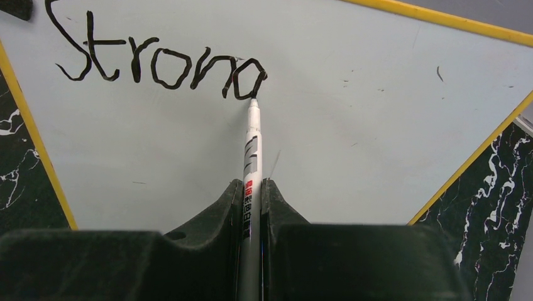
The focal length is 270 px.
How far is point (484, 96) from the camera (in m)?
0.187
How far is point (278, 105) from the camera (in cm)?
18.7
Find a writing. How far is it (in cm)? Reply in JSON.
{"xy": [161, 51], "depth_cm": 16.0}
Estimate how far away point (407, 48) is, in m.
0.164
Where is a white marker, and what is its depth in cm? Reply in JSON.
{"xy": [249, 285], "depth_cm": 9.7}
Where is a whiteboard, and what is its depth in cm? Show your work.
Location: (376, 125)
Edge pixels: (33, 115), (506, 115)
Apparent size = 506 − 33 = 473 px
Actual size ≈ 33.5 cm
Distance = focal length × actual size ÷ apparent size = 270 × 33.5 ÷ 473 = 19.1 cm
